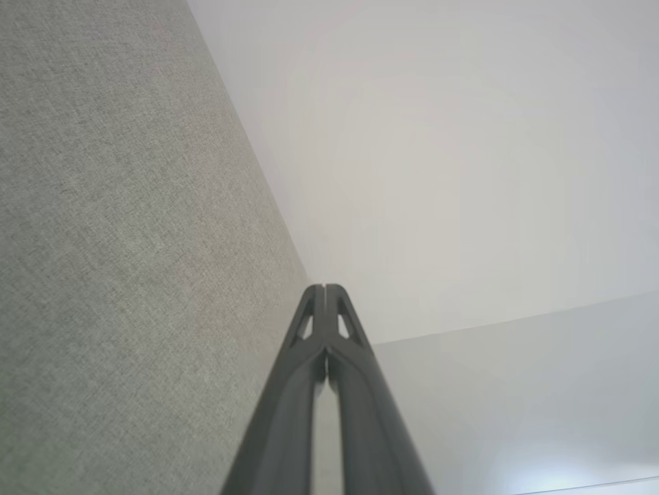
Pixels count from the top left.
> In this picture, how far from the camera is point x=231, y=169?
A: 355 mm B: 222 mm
A
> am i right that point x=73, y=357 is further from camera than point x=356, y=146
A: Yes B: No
B
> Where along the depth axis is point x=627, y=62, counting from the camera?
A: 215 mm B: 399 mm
B
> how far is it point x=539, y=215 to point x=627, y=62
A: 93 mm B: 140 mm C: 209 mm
C
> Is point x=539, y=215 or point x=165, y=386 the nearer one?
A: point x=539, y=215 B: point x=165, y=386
B
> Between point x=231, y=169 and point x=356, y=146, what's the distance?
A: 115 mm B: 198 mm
B
